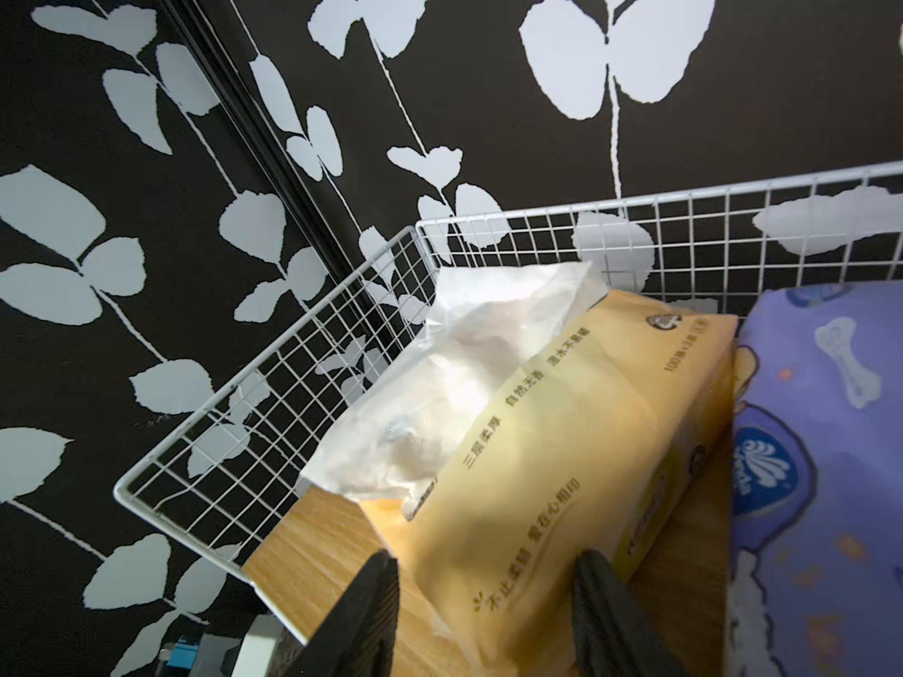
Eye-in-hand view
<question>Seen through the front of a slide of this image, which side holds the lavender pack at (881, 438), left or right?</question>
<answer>Right</answer>
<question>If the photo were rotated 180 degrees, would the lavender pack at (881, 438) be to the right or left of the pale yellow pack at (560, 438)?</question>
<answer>Left</answer>
